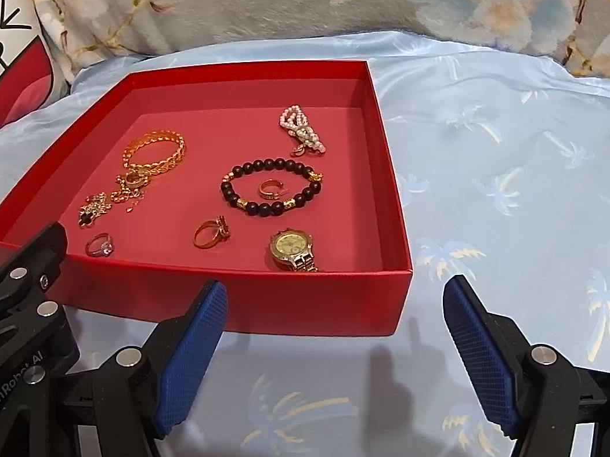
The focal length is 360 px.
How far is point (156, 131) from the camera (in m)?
0.293
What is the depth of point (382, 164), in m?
0.211
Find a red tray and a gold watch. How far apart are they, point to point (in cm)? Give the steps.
Red tray: at (224, 110), depth ≈ 33.7 cm
Gold watch: at (289, 246), depth ≈ 18.8 cm
Difference across the image ≈ 13.9 cm
Depth difference = 33.7 − 18.8 = 14.9 cm
Distance = √(difference across the image² + depth difference²) = √(13.9² + 14.9²) = 20.4 cm
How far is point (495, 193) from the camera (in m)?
0.241
